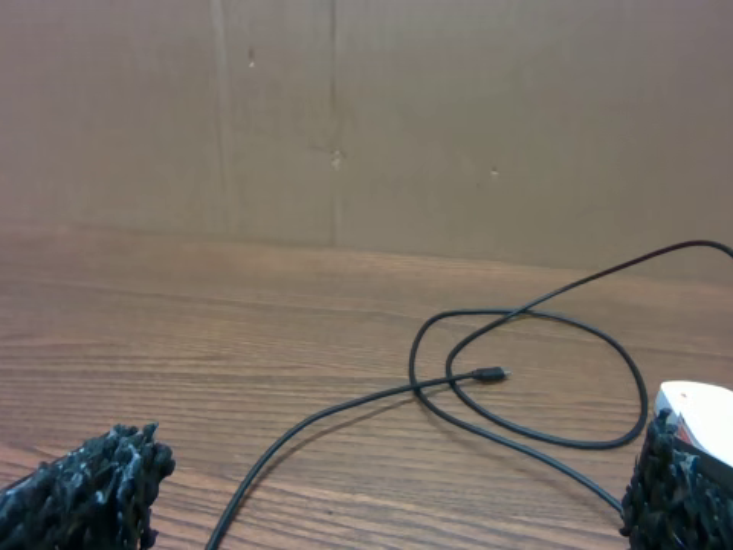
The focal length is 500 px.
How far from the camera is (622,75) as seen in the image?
51.0 centimetres

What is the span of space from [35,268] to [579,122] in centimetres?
64.3

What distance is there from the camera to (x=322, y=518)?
291 millimetres

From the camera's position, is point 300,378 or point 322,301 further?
point 322,301

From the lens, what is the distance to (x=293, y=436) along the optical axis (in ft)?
1.151

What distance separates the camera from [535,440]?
343mm

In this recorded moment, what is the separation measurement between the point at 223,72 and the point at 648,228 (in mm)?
538

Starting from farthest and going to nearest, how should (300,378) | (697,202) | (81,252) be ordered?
1. (81,252)
2. (697,202)
3. (300,378)

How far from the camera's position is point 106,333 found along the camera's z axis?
47.0 centimetres

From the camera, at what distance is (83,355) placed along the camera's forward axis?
1.445 feet

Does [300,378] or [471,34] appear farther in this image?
[471,34]

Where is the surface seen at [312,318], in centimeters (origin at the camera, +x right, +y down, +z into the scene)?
(-5.3, 4.3, 49.5)

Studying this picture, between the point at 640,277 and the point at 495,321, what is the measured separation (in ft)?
0.760

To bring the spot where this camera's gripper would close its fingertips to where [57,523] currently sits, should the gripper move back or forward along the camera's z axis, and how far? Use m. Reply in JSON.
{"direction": "back", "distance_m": 0.024}

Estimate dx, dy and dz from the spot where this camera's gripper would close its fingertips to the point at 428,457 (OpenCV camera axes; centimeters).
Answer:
(3.6, 8.9, 23.7)

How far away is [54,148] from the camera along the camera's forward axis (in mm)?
682

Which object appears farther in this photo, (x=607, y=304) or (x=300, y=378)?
(x=607, y=304)

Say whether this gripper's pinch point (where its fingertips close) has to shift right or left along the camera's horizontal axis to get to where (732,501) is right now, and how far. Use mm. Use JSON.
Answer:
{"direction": "right", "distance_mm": 45}

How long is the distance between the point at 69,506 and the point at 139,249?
2.042 feet

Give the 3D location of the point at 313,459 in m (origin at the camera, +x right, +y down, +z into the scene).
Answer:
(-0.035, 0.122, 0.332)

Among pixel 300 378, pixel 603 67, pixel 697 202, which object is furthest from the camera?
pixel 697 202

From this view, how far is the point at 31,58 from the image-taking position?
2.094 ft

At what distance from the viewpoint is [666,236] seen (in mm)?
567

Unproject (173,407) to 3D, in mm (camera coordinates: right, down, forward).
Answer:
(-143, 98, 379)

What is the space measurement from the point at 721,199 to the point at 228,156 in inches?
23.32

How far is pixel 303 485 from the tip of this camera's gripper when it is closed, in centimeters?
24.3
